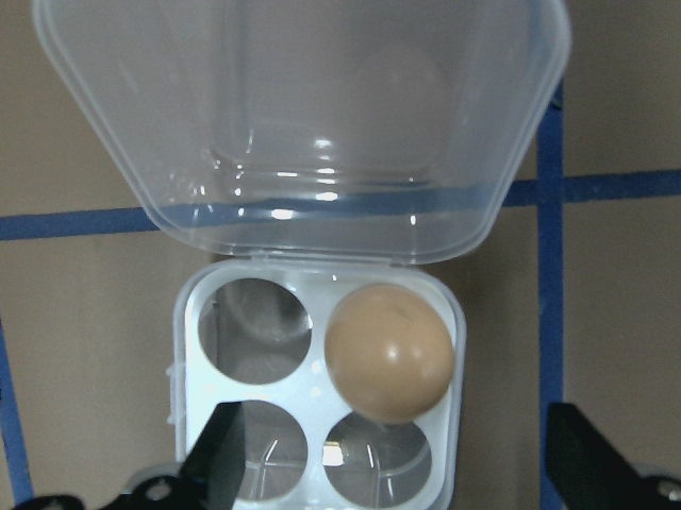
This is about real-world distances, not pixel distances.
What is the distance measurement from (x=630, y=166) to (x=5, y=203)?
25.3 cm

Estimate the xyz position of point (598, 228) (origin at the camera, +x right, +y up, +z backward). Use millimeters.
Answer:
(101, 10, -196)

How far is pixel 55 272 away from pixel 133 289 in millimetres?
34

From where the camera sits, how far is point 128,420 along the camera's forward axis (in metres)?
0.217

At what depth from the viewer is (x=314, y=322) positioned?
17.6 centimetres

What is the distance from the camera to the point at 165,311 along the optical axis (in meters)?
0.208

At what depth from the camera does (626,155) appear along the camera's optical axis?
191mm

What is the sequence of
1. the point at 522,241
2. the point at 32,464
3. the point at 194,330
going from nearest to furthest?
the point at 194,330
the point at 522,241
the point at 32,464

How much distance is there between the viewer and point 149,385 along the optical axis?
0.701 ft

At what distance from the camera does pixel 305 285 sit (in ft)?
0.571

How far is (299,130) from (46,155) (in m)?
0.104

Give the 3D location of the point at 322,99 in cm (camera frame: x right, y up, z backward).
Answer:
(-0.9, 6.1, -19.2)

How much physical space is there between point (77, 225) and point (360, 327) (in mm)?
132

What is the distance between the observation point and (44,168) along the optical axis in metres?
0.201

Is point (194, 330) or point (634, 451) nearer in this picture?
point (194, 330)

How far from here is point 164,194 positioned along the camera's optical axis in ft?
0.657

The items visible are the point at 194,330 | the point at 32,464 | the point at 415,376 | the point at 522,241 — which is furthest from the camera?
the point at 32,464

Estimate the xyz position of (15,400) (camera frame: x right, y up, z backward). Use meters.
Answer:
(-0.146, -0.064, -0.218)

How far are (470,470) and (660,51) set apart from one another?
185mm

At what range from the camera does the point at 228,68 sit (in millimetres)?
190

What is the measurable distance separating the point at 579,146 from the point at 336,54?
3.96 inches

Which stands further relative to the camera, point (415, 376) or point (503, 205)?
point (503, 205)
